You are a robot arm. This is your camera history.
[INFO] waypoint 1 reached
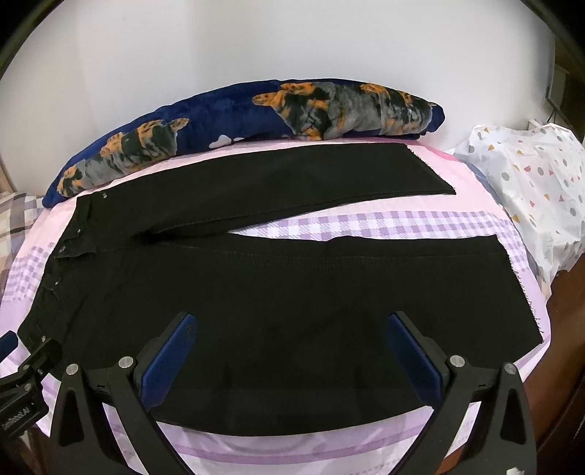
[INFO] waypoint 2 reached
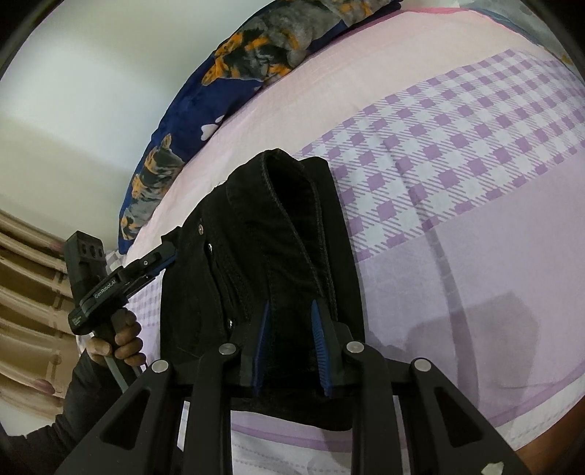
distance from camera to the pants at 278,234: 151 millimetres
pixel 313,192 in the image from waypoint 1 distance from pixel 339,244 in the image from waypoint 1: 103 millimetres
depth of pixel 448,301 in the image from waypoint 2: 100 millimetres
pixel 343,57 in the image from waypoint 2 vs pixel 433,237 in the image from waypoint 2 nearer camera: pixel 433,237 in the image from waypoint 2
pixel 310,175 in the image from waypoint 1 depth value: 342 millimetres
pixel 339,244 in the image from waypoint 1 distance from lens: 252 millimetres
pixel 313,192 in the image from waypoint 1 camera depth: 316 millimetres
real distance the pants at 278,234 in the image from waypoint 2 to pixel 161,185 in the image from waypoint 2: 487 millimetres
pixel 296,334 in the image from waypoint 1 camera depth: 188 millimetres
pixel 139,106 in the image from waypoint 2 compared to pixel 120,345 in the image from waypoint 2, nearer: pixel 120,345 in the image from waypoint 2
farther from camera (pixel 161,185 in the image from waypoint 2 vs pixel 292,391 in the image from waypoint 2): pixel 161,185 in the image from waypoint 2
